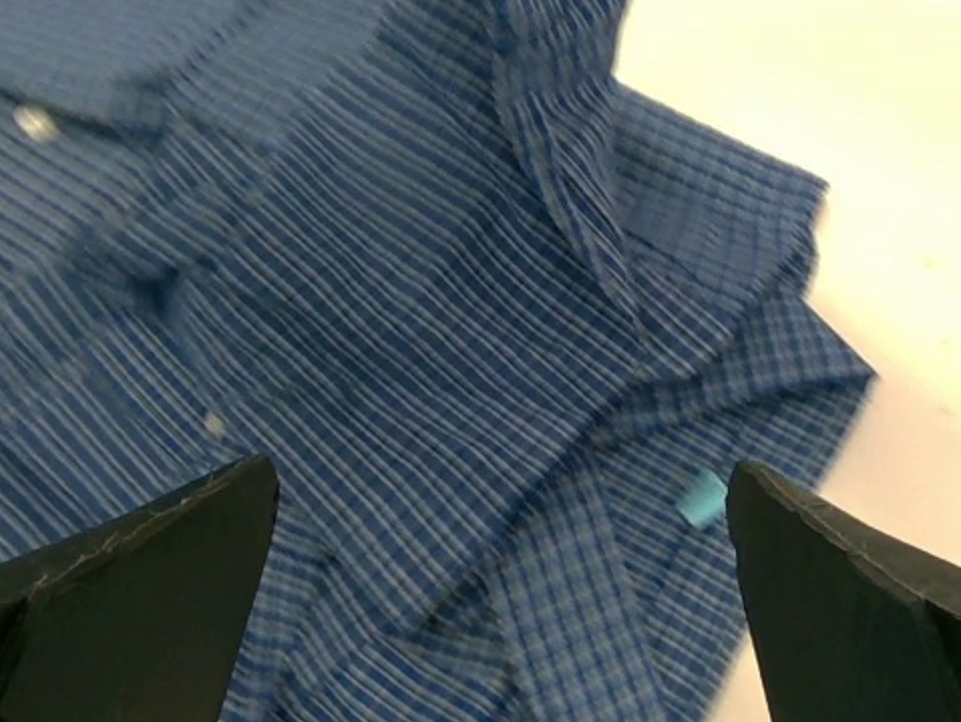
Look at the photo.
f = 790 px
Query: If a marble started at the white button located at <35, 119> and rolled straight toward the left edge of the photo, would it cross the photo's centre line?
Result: no
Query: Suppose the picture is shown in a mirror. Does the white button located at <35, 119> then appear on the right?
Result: yes
